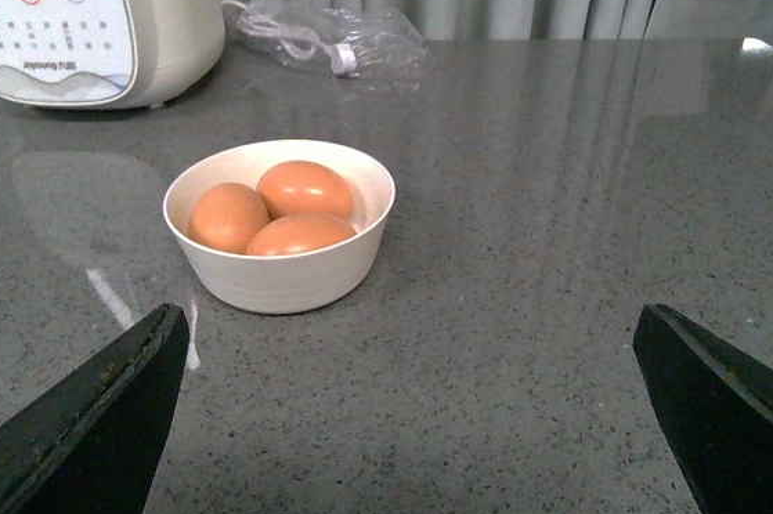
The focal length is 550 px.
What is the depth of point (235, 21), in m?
0.669
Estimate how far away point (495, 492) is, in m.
0.193
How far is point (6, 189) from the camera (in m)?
0.381
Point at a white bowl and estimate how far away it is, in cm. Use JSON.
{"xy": [297, 282], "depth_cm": 24.8}
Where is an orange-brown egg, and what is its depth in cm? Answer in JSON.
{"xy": [297, 185], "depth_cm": 30.2}
